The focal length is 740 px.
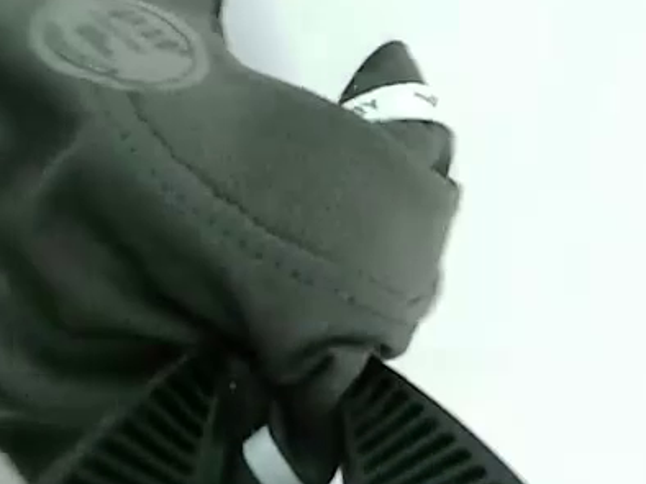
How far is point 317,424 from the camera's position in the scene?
11.6cm

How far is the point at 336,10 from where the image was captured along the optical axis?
211 millimetres

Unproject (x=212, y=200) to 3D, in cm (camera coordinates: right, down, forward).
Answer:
(-1.6, -0.6, 10.7)

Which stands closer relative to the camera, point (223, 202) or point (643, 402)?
point (223, 202)

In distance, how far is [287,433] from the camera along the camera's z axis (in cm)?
11.7

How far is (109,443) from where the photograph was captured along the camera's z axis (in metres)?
0.097

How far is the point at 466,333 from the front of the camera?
233mm

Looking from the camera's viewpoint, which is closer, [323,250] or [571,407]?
[323,250]

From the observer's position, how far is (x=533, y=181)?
219 mm

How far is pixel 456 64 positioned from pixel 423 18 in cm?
1.6

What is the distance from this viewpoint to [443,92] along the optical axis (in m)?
0.215

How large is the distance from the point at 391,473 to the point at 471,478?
10mm

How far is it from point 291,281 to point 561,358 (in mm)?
152

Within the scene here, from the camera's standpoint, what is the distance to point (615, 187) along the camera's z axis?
21.8 centimetres

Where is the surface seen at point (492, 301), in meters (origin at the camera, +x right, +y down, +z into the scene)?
(0.053, 0.018, 0.230)

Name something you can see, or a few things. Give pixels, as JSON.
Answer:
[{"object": "bunched dark grey shirt", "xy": [131, 194]}]

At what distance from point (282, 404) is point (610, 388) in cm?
15.4
